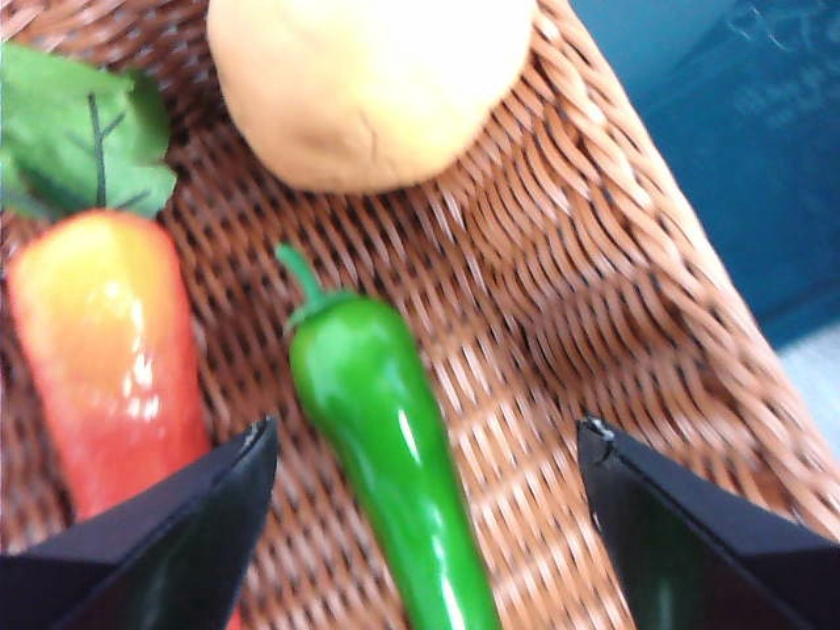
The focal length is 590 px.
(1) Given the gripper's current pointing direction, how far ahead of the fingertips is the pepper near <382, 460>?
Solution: ~1.1 cm.
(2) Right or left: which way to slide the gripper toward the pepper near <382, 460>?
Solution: Left.
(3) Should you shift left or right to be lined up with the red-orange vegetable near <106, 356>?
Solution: Left.
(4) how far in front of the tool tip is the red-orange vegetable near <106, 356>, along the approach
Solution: ~1.3 cm.
